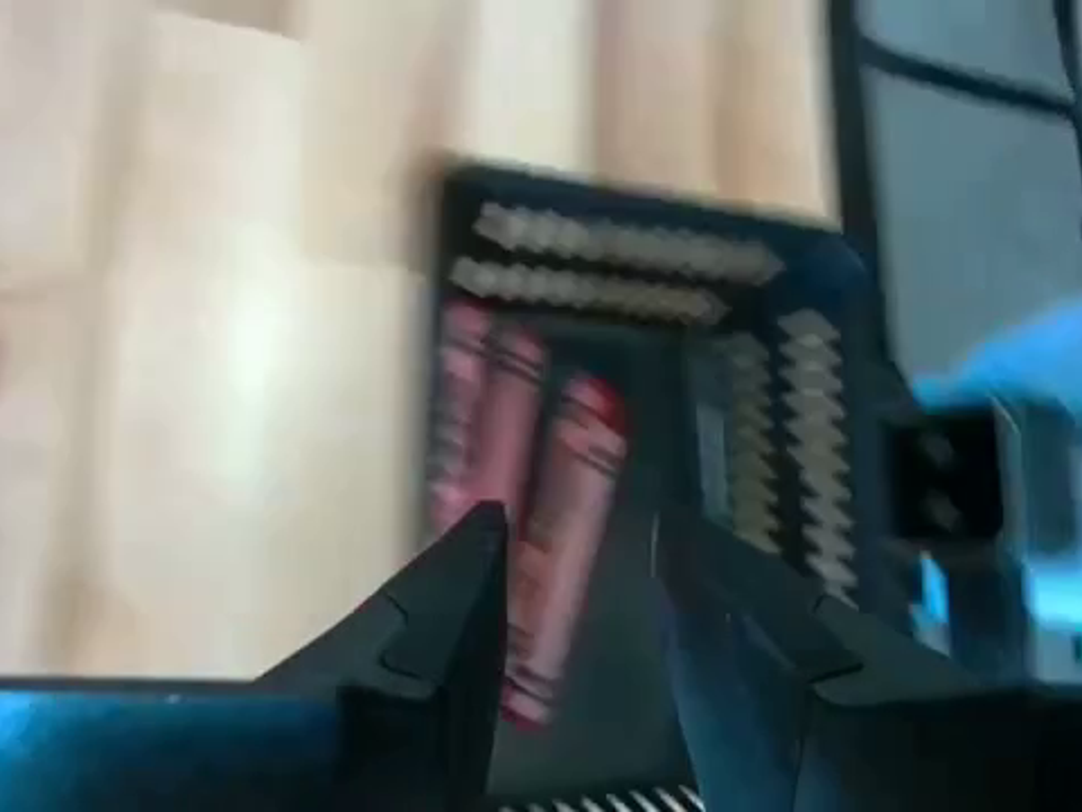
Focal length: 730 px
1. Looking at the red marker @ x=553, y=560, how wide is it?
Looks like 0.8 inches.
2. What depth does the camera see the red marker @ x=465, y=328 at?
The red marker @ x=465, y=328 sits about 7.5 inches away.
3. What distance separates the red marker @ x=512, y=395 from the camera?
Roughly 7.7 inches from the viewpoint.
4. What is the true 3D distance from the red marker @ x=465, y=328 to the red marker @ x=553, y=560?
About 2.5 inches.
